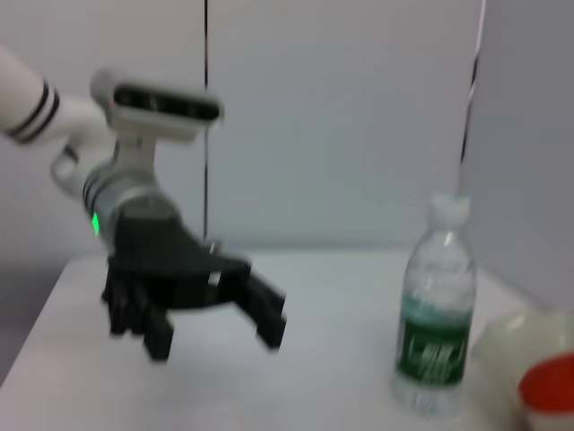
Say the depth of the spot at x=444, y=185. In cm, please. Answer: It's roughly 87.1 cm from the lens.
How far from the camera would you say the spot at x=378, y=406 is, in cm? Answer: Maybe 47.1 cm.
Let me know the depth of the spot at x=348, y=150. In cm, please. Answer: Somewhere near 83.6 cm.
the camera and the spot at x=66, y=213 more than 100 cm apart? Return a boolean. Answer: false
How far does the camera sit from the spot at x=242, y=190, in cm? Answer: Its depth is about 83.1 cm.
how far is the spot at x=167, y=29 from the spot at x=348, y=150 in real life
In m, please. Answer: Straight line: 0.313 m.
